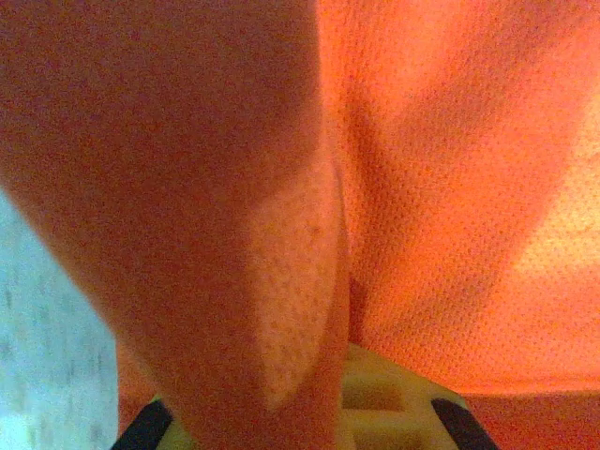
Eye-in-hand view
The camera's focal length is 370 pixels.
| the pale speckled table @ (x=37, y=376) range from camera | 9.7 centimeters |
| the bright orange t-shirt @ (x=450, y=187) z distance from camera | 9.1 centimeters |
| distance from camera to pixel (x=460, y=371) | 9.5 centimeters |
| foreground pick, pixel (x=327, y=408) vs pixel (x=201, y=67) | pixel (x=327, y=408) |
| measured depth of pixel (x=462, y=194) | 9.1 centimeters |
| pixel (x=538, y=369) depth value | 9.7 centimeters |
